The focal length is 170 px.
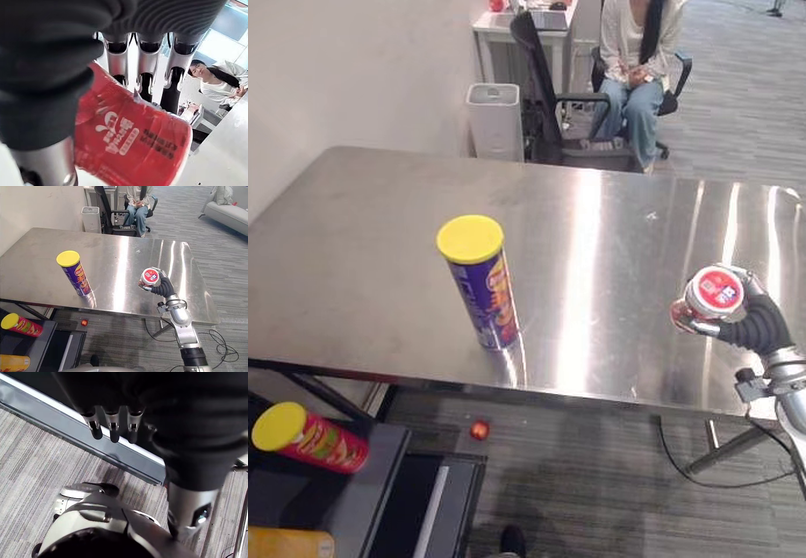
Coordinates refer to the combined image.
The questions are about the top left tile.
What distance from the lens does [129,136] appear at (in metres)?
0.088

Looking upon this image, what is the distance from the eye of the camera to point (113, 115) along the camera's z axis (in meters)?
0.092

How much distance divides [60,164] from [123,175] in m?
0.033

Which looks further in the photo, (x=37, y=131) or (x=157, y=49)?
(x=157, y=49)

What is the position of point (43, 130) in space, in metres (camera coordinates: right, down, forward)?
(-0.029, 0.014, 0.058)

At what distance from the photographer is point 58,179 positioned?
6.9 centimetres

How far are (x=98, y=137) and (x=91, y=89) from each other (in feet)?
0.087

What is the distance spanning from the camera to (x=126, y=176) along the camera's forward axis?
83 millimetres

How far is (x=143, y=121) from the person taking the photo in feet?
0.299

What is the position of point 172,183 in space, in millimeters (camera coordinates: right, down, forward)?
(25, 46, 81)

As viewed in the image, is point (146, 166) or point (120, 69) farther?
point (120, 69)

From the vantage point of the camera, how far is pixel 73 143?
74 millimetres

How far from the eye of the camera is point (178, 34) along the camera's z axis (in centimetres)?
10.3

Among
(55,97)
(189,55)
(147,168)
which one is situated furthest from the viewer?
(189,55)

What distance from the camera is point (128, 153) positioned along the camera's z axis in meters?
0.086

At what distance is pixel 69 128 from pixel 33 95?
0.064 ft

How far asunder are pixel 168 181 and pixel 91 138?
4.5 cm
